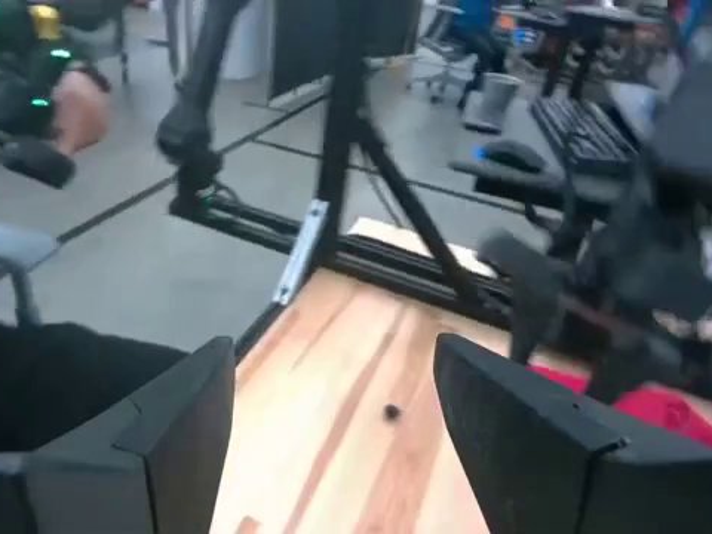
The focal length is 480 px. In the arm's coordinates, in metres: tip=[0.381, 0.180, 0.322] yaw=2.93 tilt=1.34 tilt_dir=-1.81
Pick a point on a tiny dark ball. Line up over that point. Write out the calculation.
Tiny dark ball: at (392, 410)
Spot straight below the gripper: below the image
Error right in the image ≈ 0.132 m
Error up in the image ≈ 0.261 m
Image right, in the arm's axes = (cos(yaw), sin(yaw)) = (cos(2.93), sin(2.93)) = (-0.978, 0.210)
Image up, in the arm's axes = (-sin(yaw), cos(yaw)) = (-0.210, -0.978)
Move = error right · image right + error up · image up = 0.132 · (-0.978, 0.210) + 0.261 · (-0.210, -0.978) = (-0.184, -0.228) m
Target = tip + move = (0.381, 0.180) + (-0.184, -0.228) = (0.197, -0.048) m
Distance to move = √((-0.184)² + (-0.228)²) = 0.293 m
Lined up already (within 0.02 m)? 0.293 ≥ 0.02, so no
